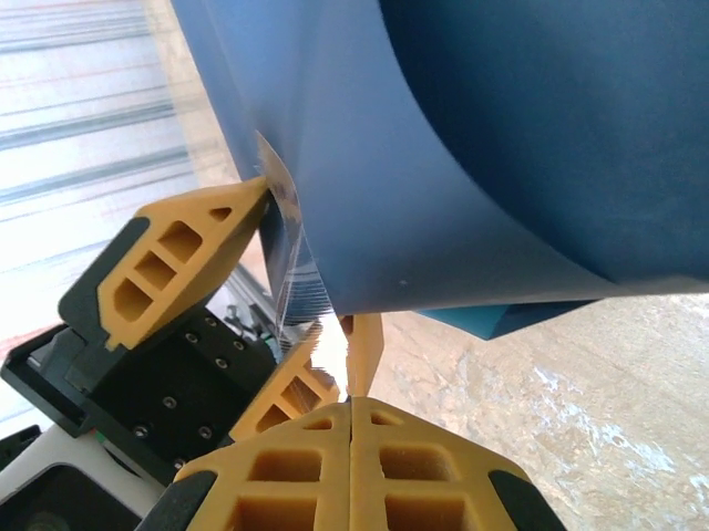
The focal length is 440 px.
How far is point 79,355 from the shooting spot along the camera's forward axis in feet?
0.431

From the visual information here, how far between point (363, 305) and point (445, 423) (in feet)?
0.609

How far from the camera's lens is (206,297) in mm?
161

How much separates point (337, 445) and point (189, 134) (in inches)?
26.00

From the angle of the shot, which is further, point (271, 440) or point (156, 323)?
point (156, 323)

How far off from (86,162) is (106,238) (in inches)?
4.85

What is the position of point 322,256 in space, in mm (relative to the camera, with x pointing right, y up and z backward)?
(-5, 1, -83)

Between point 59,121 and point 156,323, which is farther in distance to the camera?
point 59,121

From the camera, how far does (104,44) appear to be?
24.16 inches

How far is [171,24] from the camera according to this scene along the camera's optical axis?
1.625 ft

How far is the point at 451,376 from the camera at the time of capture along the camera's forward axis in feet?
0.728

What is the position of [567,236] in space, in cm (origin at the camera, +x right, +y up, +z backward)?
(2.0, 0.3, -4.1)

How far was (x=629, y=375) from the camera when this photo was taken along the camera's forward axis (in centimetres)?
13.1

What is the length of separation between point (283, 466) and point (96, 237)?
2.428 feet

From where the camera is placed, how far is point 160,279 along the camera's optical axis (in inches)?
5.21

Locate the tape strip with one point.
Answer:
[290, 272]

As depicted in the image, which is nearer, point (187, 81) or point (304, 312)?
point (304, 312)

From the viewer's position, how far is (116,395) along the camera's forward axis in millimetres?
138
